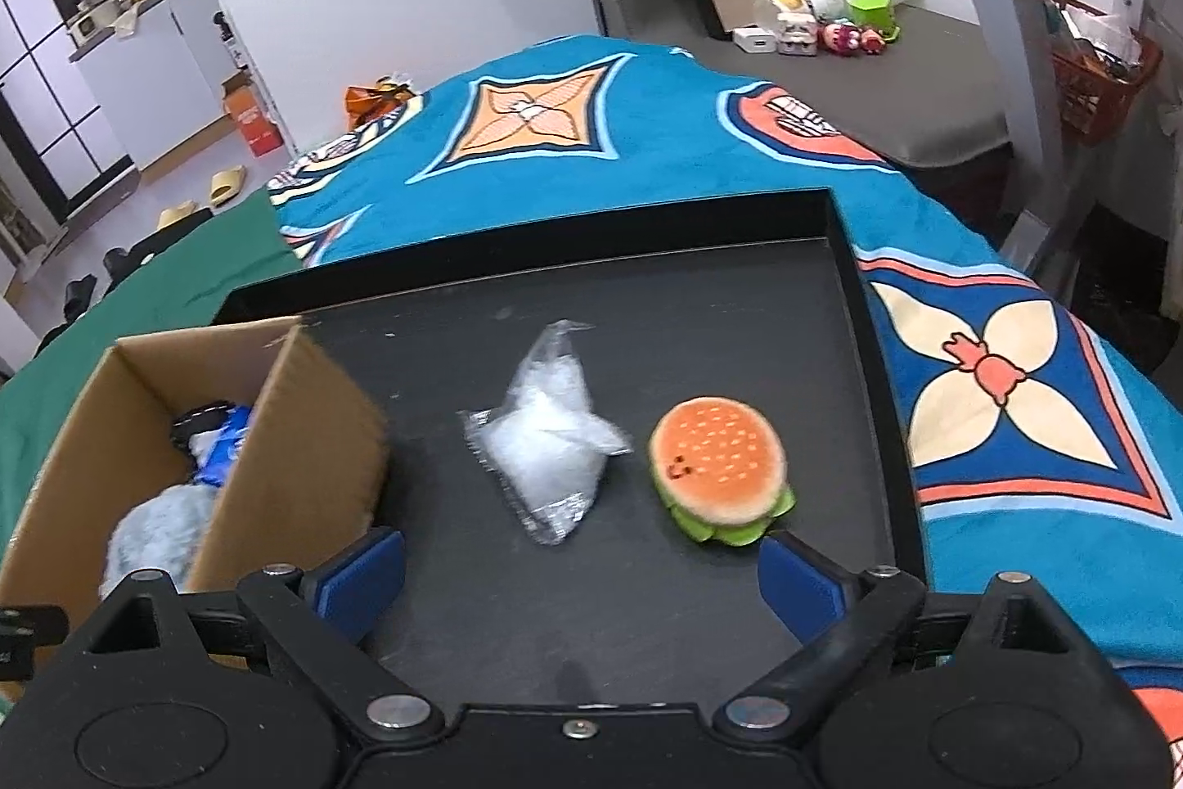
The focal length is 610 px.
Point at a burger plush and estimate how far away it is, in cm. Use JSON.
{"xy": [715, 453], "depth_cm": 22.4}
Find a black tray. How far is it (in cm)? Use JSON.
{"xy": [737, 297], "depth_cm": 30.5}
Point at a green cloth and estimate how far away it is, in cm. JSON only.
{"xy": [215, 256], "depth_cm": 51.8}
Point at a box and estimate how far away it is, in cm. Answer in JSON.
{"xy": [260, 134], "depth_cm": 179.7}
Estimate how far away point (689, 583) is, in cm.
22.7
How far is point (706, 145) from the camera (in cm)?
41.1
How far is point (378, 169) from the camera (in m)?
0.520
